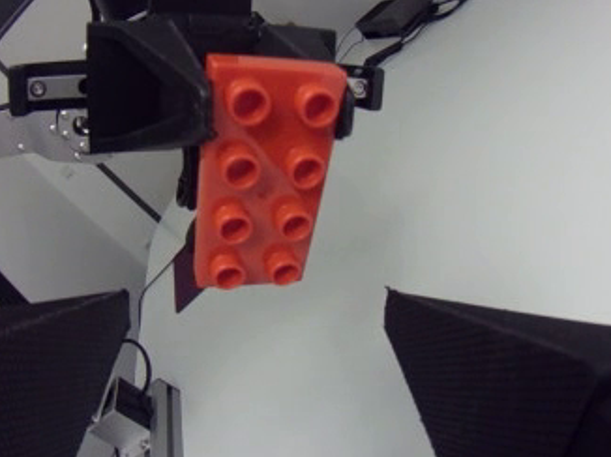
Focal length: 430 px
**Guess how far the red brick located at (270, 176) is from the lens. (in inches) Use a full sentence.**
The camera sees the red brick located at (270, 176) at a depth of 4.1 inches.

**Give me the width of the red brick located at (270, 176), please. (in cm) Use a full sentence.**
Width-wise, the red brick located at (270, 176) comes in at 3.0 centimeters.

